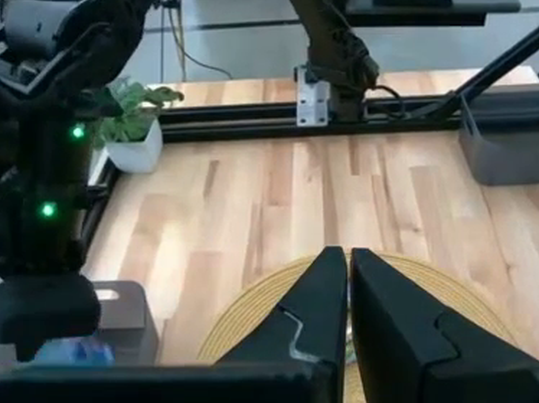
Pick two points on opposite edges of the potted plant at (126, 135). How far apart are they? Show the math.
True size ≈ 12.4 cm
Endpoints: (115, 165), (146, 87)
Size in pixels = √((146 − 115)² + (165 − 87)²) = 84 px
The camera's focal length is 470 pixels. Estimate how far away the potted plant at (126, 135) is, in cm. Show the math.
Depth = focal length × true size ÷ size in pixels = 470 × 12.4 ÷ 84 = 69.4 cm
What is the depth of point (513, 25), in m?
2.557
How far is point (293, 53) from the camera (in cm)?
257.9
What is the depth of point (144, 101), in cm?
68.0
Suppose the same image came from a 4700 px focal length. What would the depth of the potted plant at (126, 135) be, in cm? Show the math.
Depth = focal length × true size ÷ size in pixels = 4700 × 12.4 ÷ 84 = 693.8 cm
